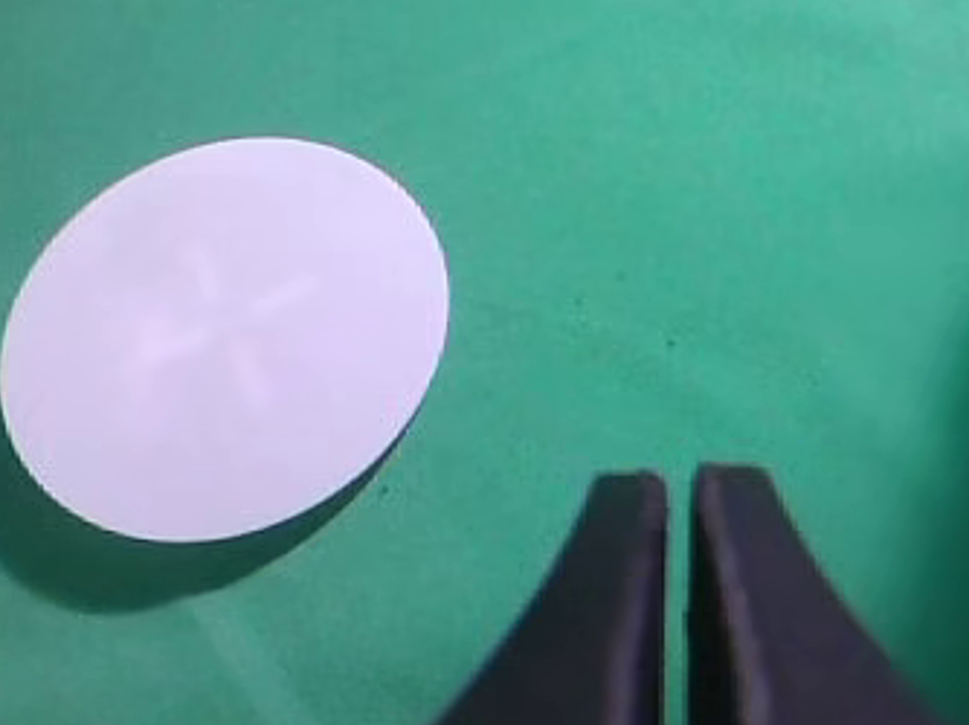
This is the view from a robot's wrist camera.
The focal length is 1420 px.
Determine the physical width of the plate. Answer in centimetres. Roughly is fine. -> 12 cm
